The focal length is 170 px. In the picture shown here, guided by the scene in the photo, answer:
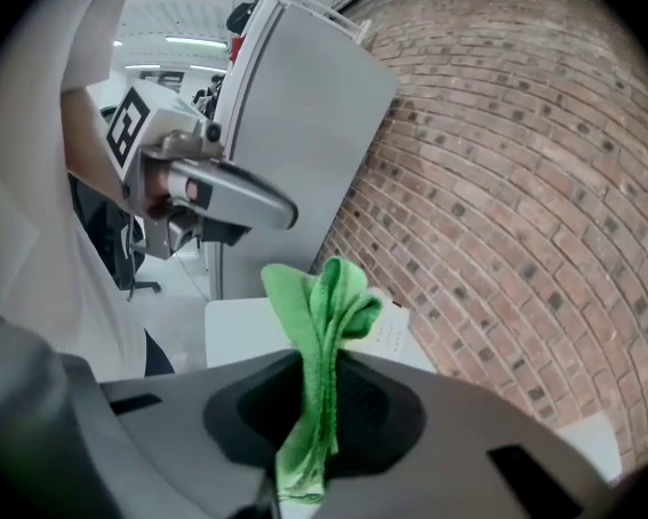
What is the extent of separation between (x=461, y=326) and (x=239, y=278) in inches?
36.96

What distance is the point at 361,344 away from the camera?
16.10 inches

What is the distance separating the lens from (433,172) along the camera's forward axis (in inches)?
19.21

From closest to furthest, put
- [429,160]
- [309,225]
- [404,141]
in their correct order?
1. [429,160]
2. [404,141]
3. [309,225]

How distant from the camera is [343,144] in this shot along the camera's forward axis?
0.59 m

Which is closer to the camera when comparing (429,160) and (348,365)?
(348,365)

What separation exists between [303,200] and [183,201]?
61.7 cm

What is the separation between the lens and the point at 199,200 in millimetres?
109

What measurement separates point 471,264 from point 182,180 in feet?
2.01

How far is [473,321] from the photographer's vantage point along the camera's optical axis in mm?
389

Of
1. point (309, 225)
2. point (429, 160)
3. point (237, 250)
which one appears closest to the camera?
point (429, 160)

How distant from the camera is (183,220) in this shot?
0.14 m

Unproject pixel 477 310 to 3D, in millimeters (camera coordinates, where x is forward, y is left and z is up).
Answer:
(385, -435, -143)

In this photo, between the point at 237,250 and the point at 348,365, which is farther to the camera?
the point at 237,250

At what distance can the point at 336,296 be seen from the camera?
0.339ft

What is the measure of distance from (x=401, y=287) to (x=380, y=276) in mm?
110

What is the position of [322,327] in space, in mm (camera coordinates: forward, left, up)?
(95, 1, -39)

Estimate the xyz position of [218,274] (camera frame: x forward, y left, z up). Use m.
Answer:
(0.732, 0.493, -0.072)

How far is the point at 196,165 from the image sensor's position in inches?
4.02

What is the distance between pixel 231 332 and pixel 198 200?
32.4 cm

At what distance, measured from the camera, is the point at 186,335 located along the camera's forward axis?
836mm

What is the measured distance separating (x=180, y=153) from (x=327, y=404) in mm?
204

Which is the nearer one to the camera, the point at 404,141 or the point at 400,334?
the point at 400,334
